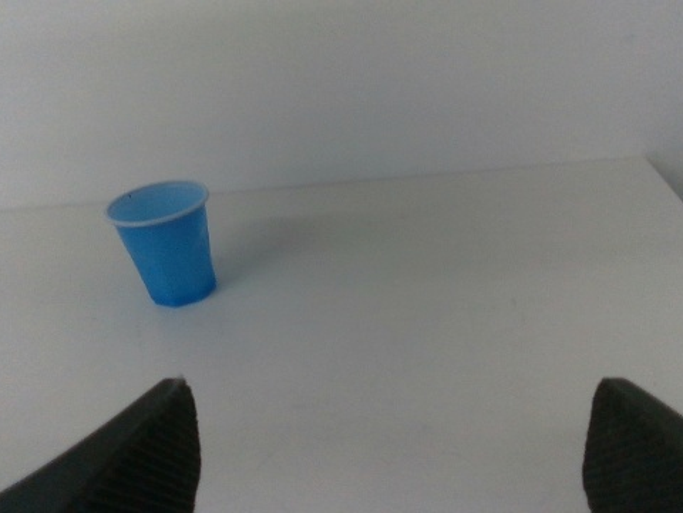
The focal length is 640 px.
1. Let me know the depth of pixel (362, 144). Roughly is fine.
Approximately 63 cm
2. Give the pixel coordinates of the cup.
(167, 245)
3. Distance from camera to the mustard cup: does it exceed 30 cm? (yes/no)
Not in the image
4. please estimate depth for pixel (470, 463)
Roughly is fine.
Approximately 31 cm
